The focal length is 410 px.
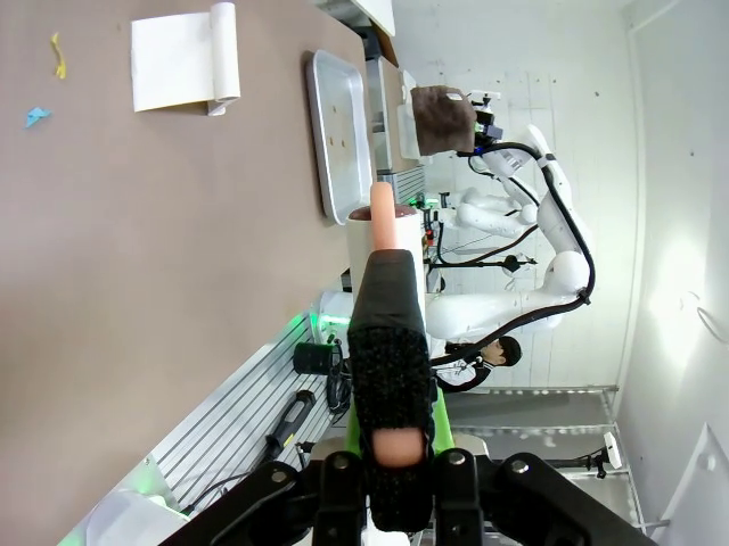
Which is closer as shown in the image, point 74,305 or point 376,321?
point 376,321

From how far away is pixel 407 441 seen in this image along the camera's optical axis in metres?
0.100

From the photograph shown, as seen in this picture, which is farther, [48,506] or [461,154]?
[461,154]

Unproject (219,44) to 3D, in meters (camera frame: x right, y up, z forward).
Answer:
(-0.147, 0.237, 0.354)

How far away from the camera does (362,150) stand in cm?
101.3

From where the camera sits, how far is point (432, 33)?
3.216 meters

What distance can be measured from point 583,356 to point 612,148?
209.7 centimetres

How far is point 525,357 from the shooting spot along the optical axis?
4029 mm

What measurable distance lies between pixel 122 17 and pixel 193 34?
8.2 centimetres

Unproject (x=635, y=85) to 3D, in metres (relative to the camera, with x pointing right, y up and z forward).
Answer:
(2.376, 1.698, 2.798)

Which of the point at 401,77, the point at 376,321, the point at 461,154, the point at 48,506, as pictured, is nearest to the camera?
the point at 376,321

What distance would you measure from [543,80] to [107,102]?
11.960ft

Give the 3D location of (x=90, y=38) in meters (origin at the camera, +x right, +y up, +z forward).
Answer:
(-0.256, 0.226, 0.278)

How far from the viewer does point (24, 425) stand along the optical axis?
0.758ft

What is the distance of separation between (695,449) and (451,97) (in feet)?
9.216

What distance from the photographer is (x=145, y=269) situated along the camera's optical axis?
37.9cm

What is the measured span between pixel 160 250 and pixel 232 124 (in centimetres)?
21.8

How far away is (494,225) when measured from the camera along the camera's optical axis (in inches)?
80.86

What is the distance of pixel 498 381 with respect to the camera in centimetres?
422.8

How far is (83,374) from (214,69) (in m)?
0.319

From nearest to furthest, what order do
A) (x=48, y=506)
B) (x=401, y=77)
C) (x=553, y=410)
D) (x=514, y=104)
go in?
(x=48, y=506)
(x=401, y=77)
(x=514, y=104)
(x=553, y=410)

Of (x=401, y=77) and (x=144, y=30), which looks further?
(x=401, y=77)

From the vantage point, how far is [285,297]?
2.188 feet
